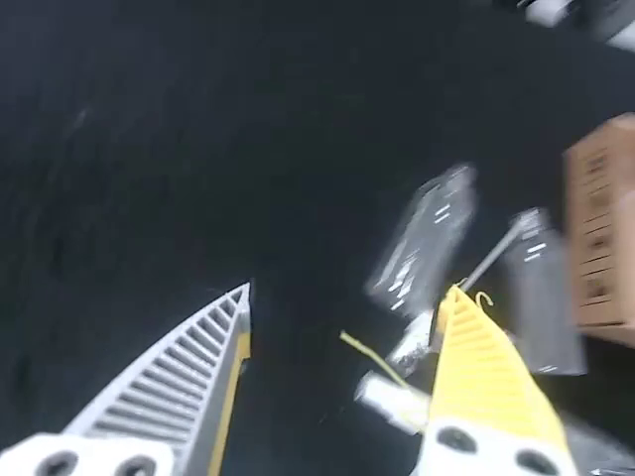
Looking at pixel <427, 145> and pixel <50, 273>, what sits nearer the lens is pixel <50, 273>.
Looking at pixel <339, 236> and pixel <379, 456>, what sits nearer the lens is pixel <379, 456>.
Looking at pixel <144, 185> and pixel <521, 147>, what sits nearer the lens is pixel <144, 185>.
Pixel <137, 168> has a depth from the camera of 32.2 centimetres.
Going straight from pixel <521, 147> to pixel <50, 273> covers 36.4 centimetres.
